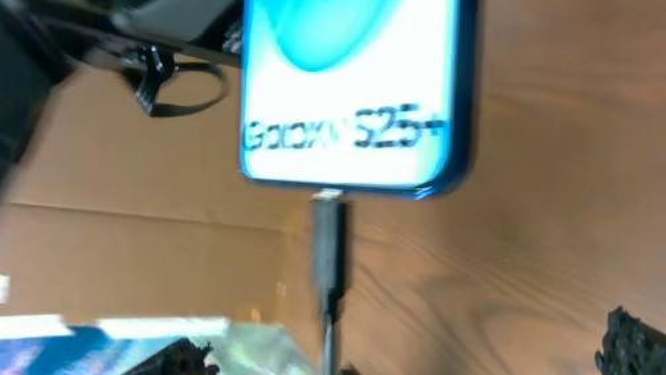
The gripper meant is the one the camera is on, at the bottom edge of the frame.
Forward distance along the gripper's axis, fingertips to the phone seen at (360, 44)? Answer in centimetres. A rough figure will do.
2cm
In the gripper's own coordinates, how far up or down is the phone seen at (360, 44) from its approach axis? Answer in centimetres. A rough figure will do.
7cm up
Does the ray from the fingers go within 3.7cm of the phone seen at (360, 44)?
No
